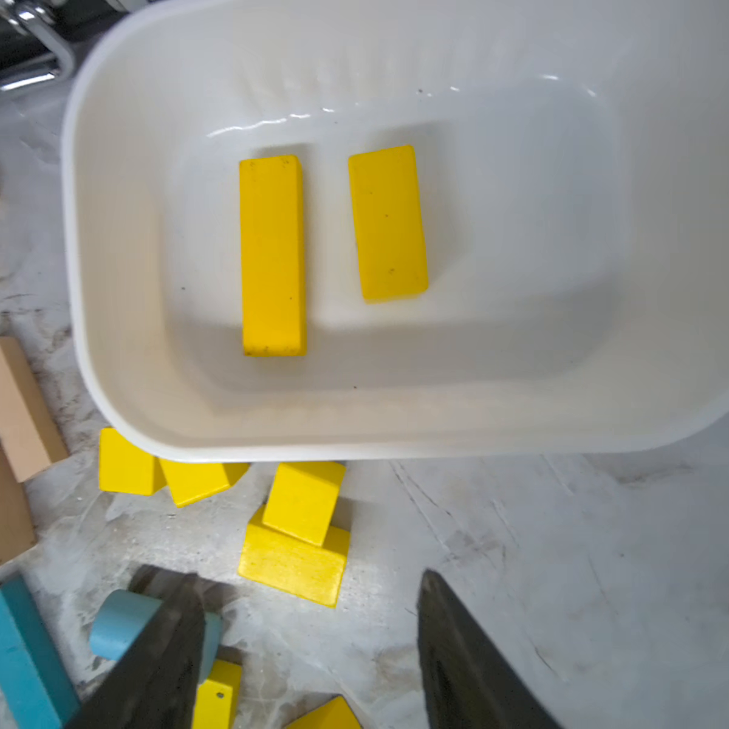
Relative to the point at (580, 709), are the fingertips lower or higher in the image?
Higher.
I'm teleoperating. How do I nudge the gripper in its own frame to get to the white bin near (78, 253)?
Left 93 millimetres, up 52 millimetres, forward 98 millimetres.
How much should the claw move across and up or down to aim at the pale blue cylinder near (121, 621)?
Left 98 millimetres, down 115 millimetres.
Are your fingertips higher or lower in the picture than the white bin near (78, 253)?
Lower.
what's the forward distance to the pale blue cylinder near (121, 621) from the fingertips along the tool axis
Approximately 68 millimetres.
